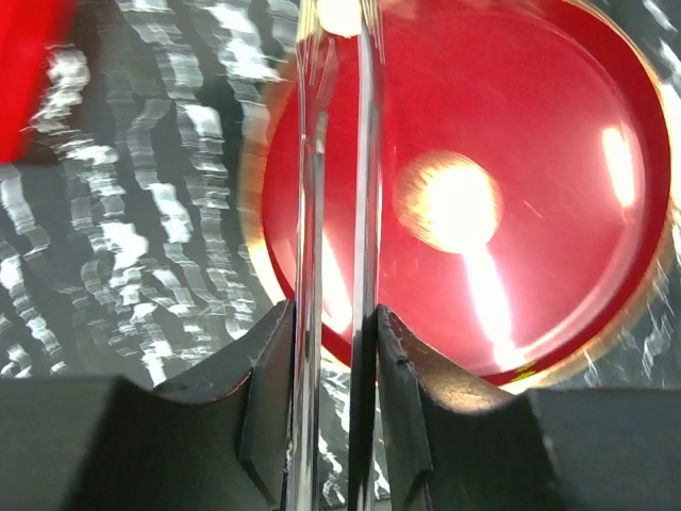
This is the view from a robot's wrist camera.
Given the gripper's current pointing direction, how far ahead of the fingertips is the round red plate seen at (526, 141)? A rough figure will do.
About 18 centimeters
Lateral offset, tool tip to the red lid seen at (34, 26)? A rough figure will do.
Left: 24 centimeters
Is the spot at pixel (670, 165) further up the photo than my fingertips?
Yes
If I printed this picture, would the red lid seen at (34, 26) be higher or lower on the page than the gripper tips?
Higher
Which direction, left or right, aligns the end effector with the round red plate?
Right
